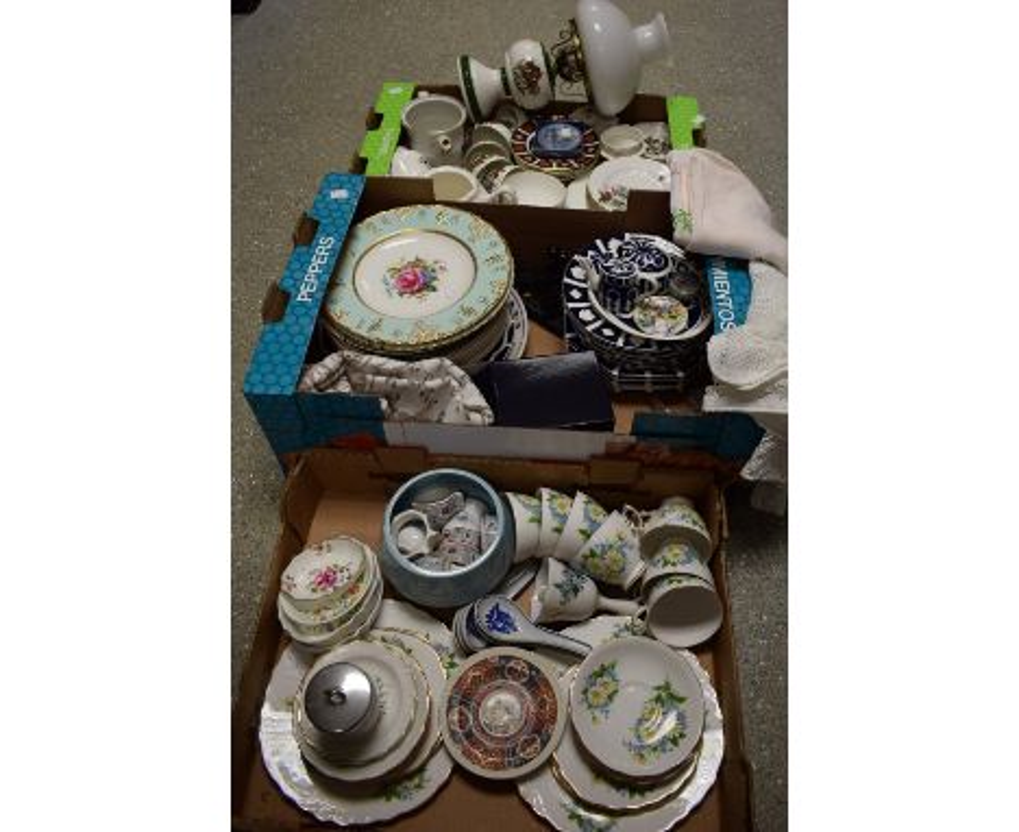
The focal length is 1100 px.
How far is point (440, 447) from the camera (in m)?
1.236
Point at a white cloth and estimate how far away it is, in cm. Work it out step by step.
Pixel: (758, 375)
Opposite edges: (754, 262), (763, 506)
Apparent size = √((763 - 754)² + (506 - 262)²) = 244 px
Actual size ≈ 26.4 cm
Distance = focal length × actual size / apparent size = 1100 × 26.4 / 244 = 119.0 cm
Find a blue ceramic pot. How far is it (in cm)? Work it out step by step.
Pixel: (458, 578)
Opposite edges: (438, 606), (458, 469)
Apparent size = √((458 - 438)² + (606 - 469)²) = 138 px
Actual size ≈ 14.6 cm
Distance = focal length × actual size / apparent size = 1100 × 14.6 / 138 = 116.4 cm
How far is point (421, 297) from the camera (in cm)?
131.0
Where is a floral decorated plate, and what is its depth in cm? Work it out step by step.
Pixel: (419, 279)
Opposite edges: (325, 310), (508, 249)
Apparent size = √((508 - 325)² + (310 - 249)²) = 193 px
Actual size ≈ 23.2 cm
Distance = focal length × actual size / apparent size = 1100 × 23.2 / 193 = 132.2 cm
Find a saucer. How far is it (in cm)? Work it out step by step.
Pixel: (636, 708)
Opposite edges: (608, 643), (665, 774)
Apparent size = √((665 - 608)² + (774 - 643)²) = 143 px
Actual size ≈ 14.5 cm
Distance = focal length × actual size / apparent size = 1100 × 14.5 / 143 = 111.5 cm
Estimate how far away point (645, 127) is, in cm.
159.3
